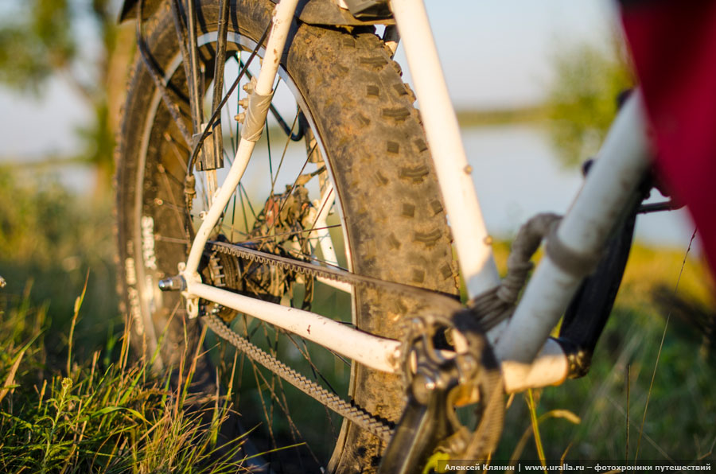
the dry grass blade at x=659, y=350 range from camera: 95.5 cm
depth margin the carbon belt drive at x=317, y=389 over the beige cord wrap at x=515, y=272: 16.1 cm
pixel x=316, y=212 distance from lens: 117.6 cm
